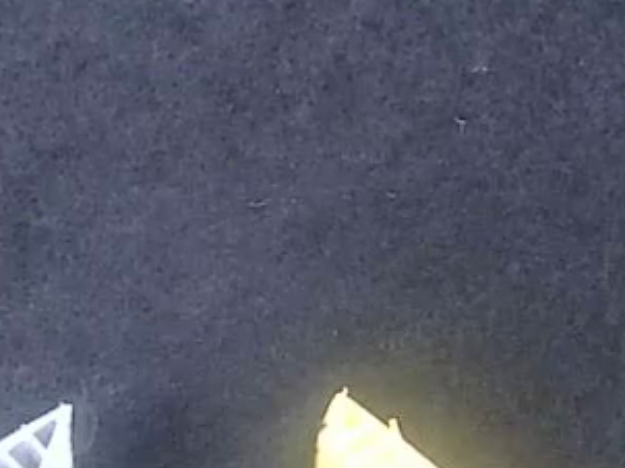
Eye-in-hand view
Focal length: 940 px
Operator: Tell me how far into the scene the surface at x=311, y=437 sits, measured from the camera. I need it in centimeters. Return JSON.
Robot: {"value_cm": 15.9}
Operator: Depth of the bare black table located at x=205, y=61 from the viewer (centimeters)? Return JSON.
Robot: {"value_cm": 15.4}
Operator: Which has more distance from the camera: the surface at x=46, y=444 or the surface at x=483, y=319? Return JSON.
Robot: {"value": "surface at x=483, y=319"}
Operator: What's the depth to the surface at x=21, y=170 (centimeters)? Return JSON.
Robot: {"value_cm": 14.4}
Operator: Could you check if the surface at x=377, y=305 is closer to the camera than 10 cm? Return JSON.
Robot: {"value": false}
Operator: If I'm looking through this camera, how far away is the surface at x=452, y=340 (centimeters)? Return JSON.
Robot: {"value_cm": 16.8}
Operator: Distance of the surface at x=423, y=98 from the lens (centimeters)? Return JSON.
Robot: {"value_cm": 16.7}
